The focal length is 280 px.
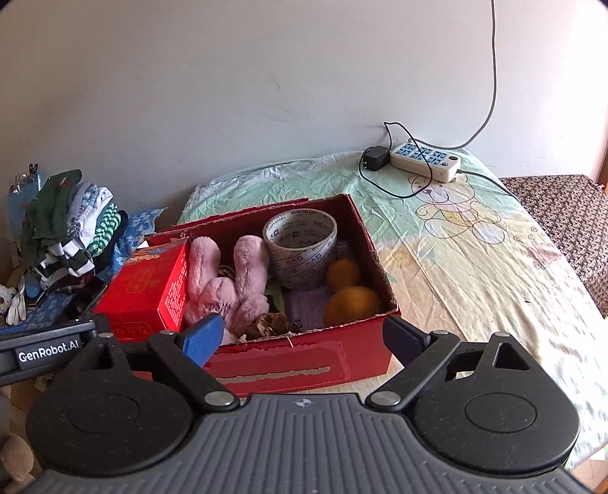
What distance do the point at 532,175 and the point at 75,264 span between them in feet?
4.518

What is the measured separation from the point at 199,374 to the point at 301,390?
262 millimetres

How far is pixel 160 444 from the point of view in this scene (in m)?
0.038

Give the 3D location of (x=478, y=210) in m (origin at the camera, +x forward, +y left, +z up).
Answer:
(0.479, -0.343, 0.073)

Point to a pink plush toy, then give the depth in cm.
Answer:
(228, 281), 28.4 cm

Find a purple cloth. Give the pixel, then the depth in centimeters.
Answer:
(304, 308), 30.2 centimeters

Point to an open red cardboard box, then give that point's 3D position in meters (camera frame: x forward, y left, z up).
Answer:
(289, 365), at (0.243, 0.014, -0.107)

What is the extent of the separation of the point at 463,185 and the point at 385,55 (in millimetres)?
352

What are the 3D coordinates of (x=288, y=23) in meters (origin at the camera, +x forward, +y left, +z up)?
(0.478, 0.035, 0.490)

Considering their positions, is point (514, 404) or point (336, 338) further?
point (336, 338)

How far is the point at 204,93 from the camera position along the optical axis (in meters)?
0.570

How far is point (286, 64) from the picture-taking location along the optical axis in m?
0.546

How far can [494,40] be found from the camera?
0.470 meters

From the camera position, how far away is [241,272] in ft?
0.951

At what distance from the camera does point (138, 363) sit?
0.256ft

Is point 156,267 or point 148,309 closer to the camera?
point 148,309

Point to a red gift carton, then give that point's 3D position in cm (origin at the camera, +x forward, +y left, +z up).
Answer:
[148,293], at (23.1, 14.3, -4.2)

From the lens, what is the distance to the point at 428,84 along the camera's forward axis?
0.578 m

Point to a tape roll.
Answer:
(302, 247)

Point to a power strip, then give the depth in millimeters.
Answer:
[446,170], 541 millimeters

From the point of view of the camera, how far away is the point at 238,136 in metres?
0.652

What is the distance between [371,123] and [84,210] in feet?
2.329

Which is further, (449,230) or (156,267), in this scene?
(449,230)
